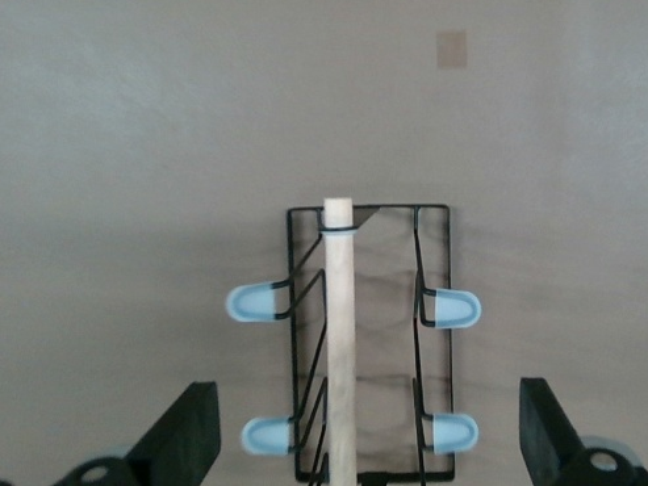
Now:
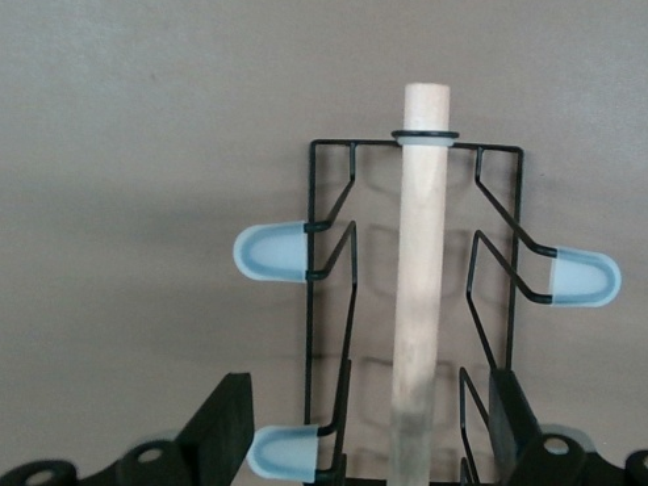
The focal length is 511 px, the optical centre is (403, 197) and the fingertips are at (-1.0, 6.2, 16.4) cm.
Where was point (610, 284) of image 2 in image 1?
[474, 311]
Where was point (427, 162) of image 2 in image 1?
[339, 246]
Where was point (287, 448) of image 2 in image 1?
[270, 432]
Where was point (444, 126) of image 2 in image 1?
[350, 222]
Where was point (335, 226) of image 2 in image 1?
[307, 273]
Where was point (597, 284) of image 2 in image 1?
[465, 312]
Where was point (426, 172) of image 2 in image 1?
[338, 252]
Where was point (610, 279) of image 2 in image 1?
[473, 308]
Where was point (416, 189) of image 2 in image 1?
[333, 260]
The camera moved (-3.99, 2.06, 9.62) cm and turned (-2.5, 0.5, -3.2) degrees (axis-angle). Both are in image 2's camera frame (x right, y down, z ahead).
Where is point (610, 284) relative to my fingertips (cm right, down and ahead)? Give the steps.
In image 1: (474, 311)
Lens distortion: small
Corrected for the turn = (474, 311) rotated by (2.5, -0.5, 3.2) degrees = (463, 291)
Parallax in x = 463 - 610 = -147 px
Pixels from centre = 463 - 403 = 60 px
Depth = (focal length * move right - pixels from centre * move ahead) / parallax = (511 * (-3.99) - 60 * 9.62) / (-147) = (-2038.89 - 577.2) / (-147) = -2616.09 / (-147) = 17.8 cm
Right of the camera = (x - centre x) * depth / focal length = (610 - 403) * 17.8 / 511 = 7.2 cm
Down from the camera = (y - centre y) * depth / focal length = (284 - 197) * 17.8 / 511 = 3.0 cm
From the fingertips = (right, down, depth) - fingertips = (7.2, 3.0, 17.8) - (-1.0, 6.2, 16.4) = (8.2, -3.2, 1.4) cm
If I closed now, would that point be between the fingertips? no
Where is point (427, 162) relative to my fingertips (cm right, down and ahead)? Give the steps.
In image 1: (339, 246)
Lens distortion: small
Corrected for the turn = (339, 246) rotated by (2.5, -0.5, 3.2) degrees = (333, 220)
Parallax in x = 333 - 427 = -94 px
Pixels from centre = 333 - 403 = -70 px
Depth = (focal length * move right - pixels from centre * move ahead) / parallax = (511 * (-3.99) - (-70) * 9.62) / (-94) = (-2038.89 - (-673.4)) / (-94) = -1365.49 / (-94) = 14.5 cm
Right of the camera = (x - centre x) * depth / focal length = (427 - 403) * 14.5 / 511 = 0.7 cm
Down from the camera = (y - centre y) * depth / focal length = (162 - 197) * 14.5 / 511 = -1.0 cm
From the fingertips = (right, down, depth) - fingertips = (0.7, -1.0, 14.5) - (-1.0, 6.2, 16.4) = (1.7, -7.2, -1.9) cm
If I closed now, would that point be between the fingertips? no
